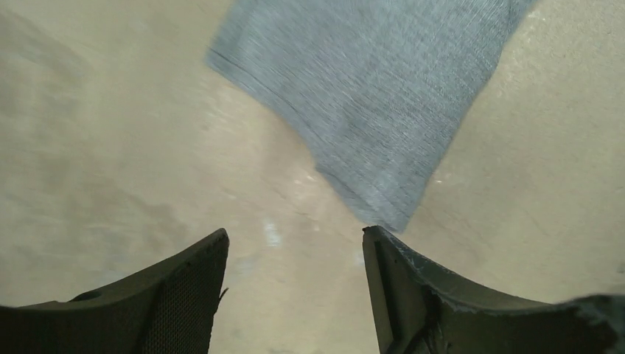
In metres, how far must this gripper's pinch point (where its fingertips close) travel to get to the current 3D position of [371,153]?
0.063

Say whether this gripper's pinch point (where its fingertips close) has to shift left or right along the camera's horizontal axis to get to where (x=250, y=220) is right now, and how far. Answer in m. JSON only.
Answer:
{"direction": "left", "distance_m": 0.041}

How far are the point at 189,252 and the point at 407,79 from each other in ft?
0.415

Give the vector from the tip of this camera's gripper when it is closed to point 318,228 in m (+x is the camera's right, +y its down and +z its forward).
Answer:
(0.009, 0.010, 0.079)

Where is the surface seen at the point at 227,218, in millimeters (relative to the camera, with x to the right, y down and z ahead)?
(-66, 28, 233)

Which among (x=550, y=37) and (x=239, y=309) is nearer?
(x=550, y=37)

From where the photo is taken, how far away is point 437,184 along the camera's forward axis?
207 millimetres

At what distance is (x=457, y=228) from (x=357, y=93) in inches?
4.69

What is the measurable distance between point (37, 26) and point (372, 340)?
1.064 feet

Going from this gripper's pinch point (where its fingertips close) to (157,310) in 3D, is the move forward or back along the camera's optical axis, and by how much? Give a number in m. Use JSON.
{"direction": "back", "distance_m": 0.066}

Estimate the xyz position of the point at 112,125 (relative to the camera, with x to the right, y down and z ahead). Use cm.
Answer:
(-14.2, -3.8, 21.7)

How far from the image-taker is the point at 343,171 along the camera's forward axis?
183 millimetres

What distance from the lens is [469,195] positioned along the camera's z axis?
0.207 metres

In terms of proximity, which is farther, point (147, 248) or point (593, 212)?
point (147, 248)

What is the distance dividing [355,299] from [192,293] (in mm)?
167

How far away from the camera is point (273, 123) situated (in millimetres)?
204

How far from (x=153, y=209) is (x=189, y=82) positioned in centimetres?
10.1

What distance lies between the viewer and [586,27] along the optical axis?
168 mm

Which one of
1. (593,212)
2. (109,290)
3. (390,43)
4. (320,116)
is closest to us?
(109,290)

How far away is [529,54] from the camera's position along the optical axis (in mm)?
175

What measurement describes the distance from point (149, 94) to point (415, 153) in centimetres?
17.2

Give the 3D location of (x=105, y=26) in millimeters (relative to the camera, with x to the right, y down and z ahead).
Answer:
(-132, -95, 195)

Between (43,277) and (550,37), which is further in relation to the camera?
(43,277)

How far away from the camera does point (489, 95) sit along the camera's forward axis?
18.4cm

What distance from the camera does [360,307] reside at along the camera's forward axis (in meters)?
0.248

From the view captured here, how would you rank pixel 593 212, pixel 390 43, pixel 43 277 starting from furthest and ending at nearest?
1. pixel 43 277
2. pixel 593 212
3. pixel 390 43

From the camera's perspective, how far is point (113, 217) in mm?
244
